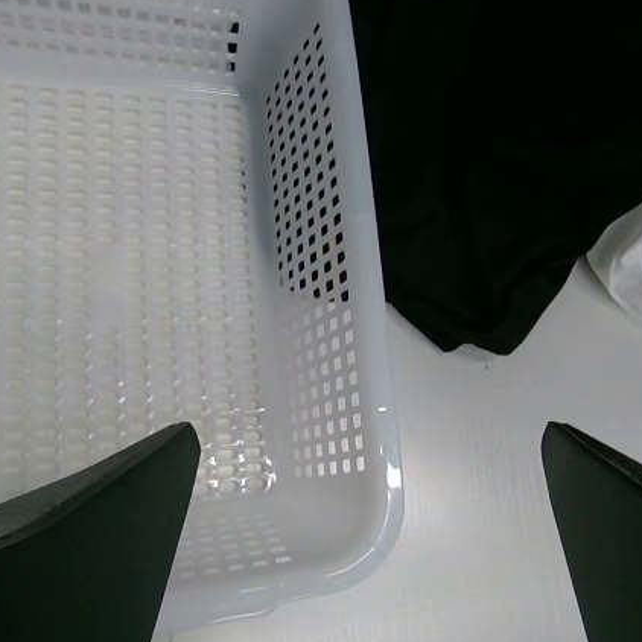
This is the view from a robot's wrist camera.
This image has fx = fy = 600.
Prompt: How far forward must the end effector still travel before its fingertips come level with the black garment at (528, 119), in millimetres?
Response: roughly 255 mm

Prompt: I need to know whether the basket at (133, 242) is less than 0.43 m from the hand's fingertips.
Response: yes

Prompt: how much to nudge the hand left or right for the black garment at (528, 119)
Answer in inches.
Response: right: 4 in

